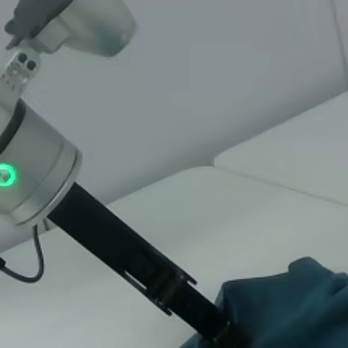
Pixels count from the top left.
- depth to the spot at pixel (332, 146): 88 cm
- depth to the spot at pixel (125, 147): 93 cm
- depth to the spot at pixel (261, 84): 99 cm
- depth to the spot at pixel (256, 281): 65 cm
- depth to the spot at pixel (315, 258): 68 cm
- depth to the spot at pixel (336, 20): 102 cm
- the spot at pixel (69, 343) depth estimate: 66 cm
